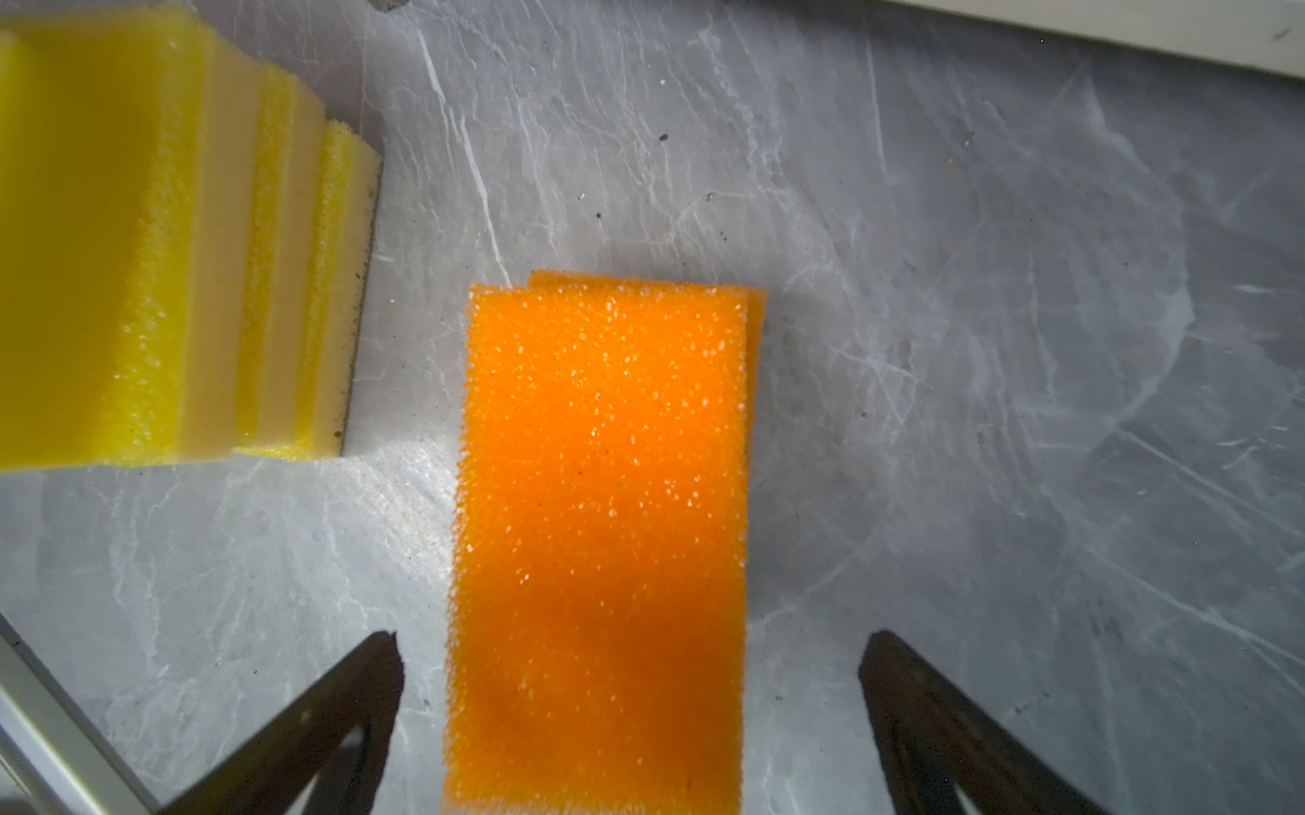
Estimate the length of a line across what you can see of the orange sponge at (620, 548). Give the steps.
Physical size: about 6.7 cm
Edges: (457, 541), (746, 554)
Size in the image = sqrt((746 - 457)^2 + (554 - 541)^2) = 289 px
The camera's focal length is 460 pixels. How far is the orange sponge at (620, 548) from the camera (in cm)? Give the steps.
Distance = focal length * physical size / size in the image = 460 * 6.7 / 289 = 10.7 cm
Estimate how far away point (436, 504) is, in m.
0.18
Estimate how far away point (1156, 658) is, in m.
0.15
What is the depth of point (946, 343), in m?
0.17
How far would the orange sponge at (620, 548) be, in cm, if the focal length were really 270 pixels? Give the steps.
Distance = focal length * physical size / size in the image = 270 * 6.7 / 289 = 6.3 cm
